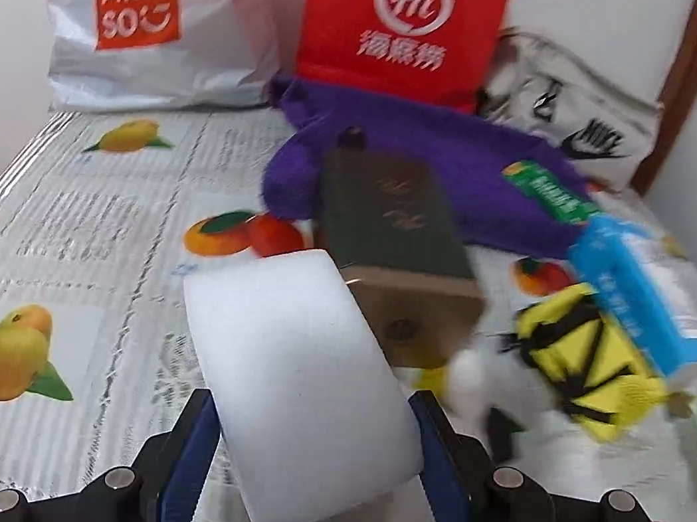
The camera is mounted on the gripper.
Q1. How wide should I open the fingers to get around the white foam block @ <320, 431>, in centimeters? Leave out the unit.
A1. 5.3

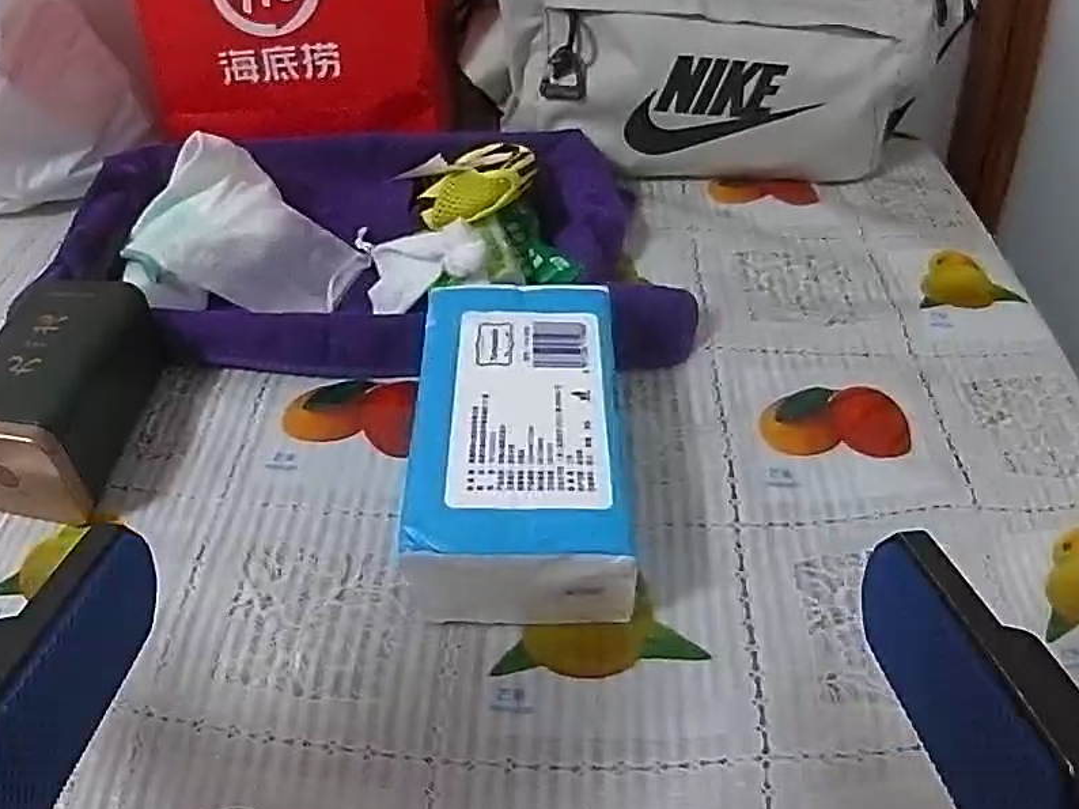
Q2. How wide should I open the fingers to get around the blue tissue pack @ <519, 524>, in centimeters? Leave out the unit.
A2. 8.8

